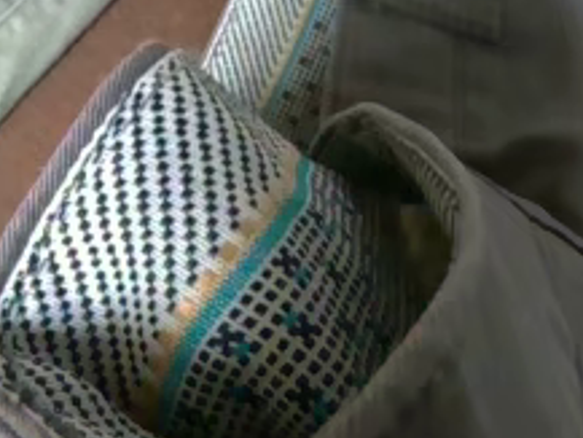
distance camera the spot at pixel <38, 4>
About 231 millimetres.
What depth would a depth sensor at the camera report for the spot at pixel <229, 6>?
About 242 millimetres.
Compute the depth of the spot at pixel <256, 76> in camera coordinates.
About 230 millimetres.
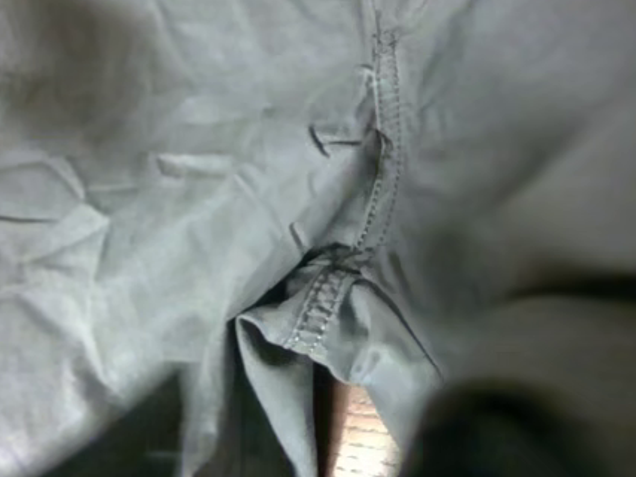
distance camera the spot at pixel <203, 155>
About 238 millimetres.
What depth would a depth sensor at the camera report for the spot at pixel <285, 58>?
About 228 millimetres.
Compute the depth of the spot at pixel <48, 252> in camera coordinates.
About 278 millimetres.
